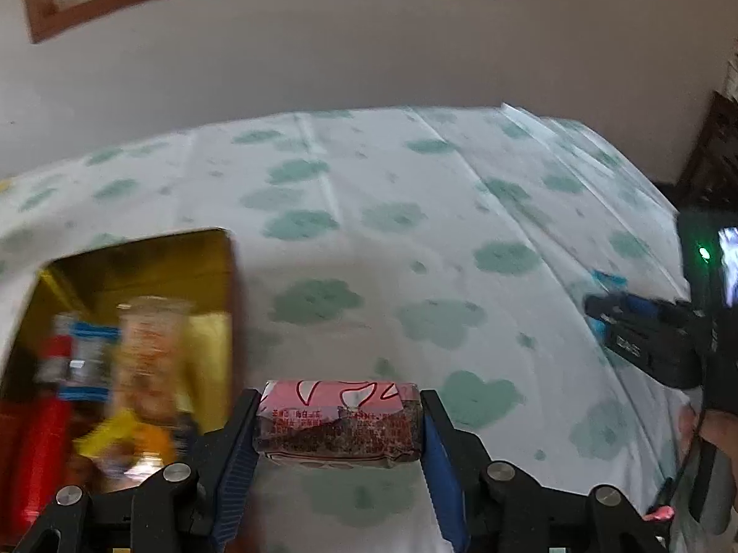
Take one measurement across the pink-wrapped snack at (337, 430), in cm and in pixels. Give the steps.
Physical size ≈ 2.4 cm
Opposite edges: (337, 467), (339, 381)
Apparent size = √((339 − 337)² + (467 − 381)²) = 86 px
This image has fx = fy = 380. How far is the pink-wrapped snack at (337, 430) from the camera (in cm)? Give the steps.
Distance from the camera = focal length × physical size ÷ apparent size = 380 × 2.4 ÷ 86 = 10.6 cm
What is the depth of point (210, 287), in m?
0.296
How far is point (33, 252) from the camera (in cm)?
33.5
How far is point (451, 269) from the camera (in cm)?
31.2
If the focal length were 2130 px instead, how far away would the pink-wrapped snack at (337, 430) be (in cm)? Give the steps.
Distance from the camera = focal length × physical size ÷ apparent size = 2130 × 2.4 ÷ 86 = 59.4 cm
